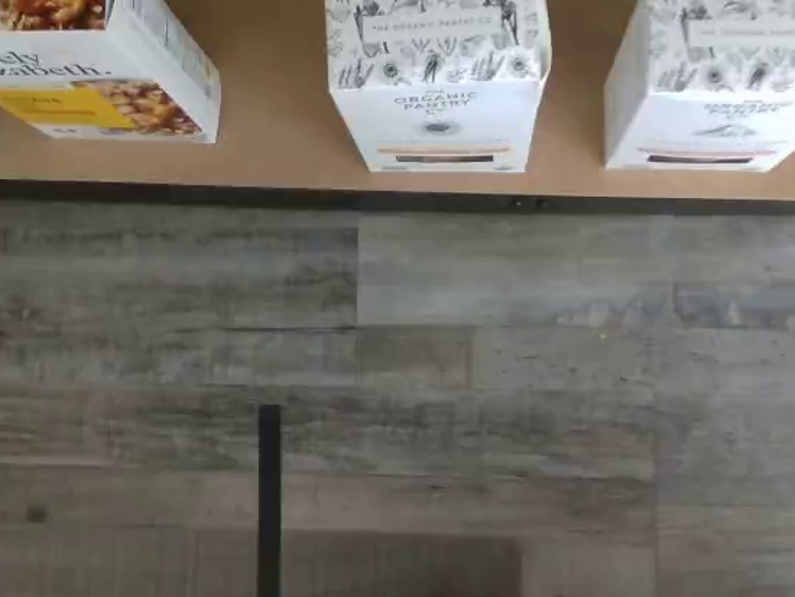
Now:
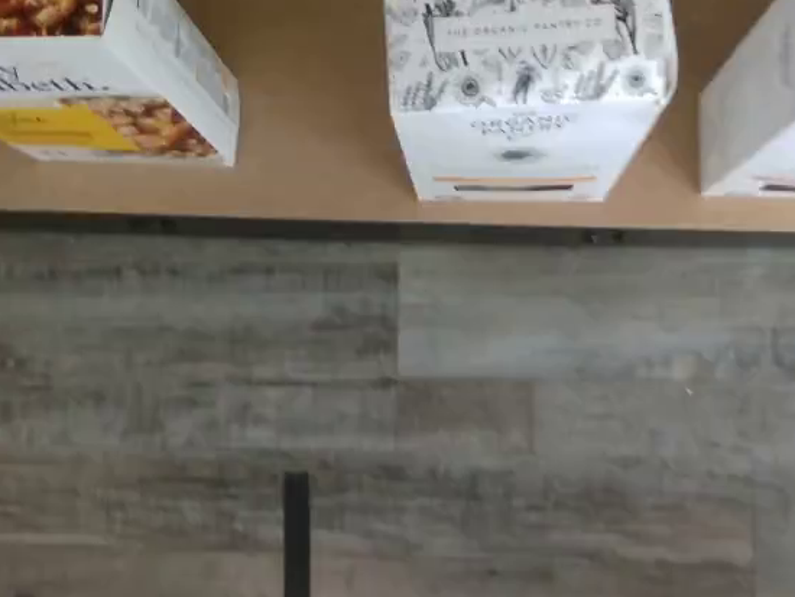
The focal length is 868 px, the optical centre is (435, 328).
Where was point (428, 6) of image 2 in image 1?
[358, 7]
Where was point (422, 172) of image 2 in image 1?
[366, 144]
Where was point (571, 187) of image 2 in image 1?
[492, 158]
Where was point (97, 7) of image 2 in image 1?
[101, 8]
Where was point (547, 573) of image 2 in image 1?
[481, 488]
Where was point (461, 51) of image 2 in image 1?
[384, 42]
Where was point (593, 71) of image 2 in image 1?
[485, 58]
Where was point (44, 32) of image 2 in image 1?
[60, 27]
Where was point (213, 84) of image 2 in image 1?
[196, 72]
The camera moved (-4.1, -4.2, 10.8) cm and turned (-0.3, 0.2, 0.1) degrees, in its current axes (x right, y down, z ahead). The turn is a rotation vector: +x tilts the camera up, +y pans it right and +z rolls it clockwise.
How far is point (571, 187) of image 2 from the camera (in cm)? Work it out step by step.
Same point in image 1: (492, 158)
Lens distortion: small
Corrected for the turn = (492, 158) rotated by (0.3, -0.2, -0.1) degrees = (489, 153)
Shift in x = 489 − 571 = -82 px
Pixels from centre = 489 − 435 = 54 px
Depth = (focal length × move right − pixels from centre × move ahead) / shift = (868 × (-4.1) − 54 × 10.8) / (-82) = (-3558.8 − 583.2) / (-82) = -4142 / (-82) = 50.5 cm
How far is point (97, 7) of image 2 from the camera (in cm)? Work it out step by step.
Same point in image 1: (101, 8)
Lens distortion: small
Corrected for the turn = (101, 8) rotated by (0.3, -0.2, -0.1) degrees = (96, 3)
Shift in y = 3 − 7 = -4 px, too small to triangulate
Depth by eye ≈ 36.8 cm
